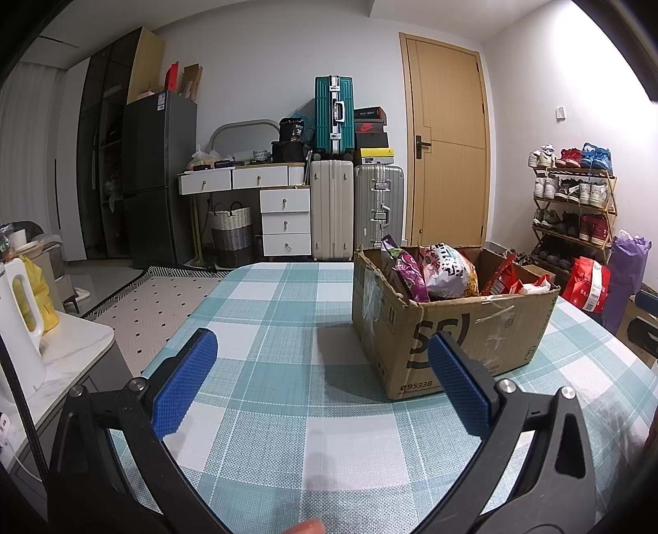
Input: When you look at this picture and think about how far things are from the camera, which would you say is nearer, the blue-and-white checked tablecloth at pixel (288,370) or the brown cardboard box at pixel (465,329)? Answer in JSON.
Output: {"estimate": "brown cardboard box"}
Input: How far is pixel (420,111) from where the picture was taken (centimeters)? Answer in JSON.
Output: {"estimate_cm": 196.6}
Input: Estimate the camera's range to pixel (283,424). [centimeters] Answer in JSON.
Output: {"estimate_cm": 17.8}
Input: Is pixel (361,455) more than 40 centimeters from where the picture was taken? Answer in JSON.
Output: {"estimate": false}
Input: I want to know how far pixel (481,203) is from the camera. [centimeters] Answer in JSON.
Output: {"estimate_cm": 223.9}
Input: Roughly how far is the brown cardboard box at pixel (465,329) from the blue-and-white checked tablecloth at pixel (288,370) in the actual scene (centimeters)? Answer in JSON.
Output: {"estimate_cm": 17.8}
